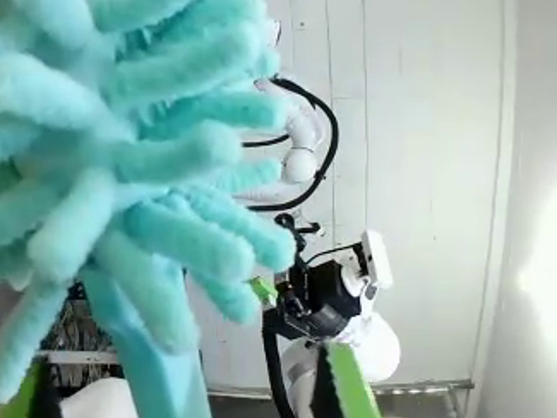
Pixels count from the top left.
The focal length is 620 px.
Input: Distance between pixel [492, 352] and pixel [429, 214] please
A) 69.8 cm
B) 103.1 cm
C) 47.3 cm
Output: B
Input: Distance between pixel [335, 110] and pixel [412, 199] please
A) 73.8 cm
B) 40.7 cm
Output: A
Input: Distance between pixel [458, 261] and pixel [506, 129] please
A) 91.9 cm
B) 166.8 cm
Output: A
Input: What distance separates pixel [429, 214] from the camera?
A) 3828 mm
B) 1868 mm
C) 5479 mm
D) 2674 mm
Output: A
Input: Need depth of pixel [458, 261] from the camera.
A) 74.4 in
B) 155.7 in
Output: B
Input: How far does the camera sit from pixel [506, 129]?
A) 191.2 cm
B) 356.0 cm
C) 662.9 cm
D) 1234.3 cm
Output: B
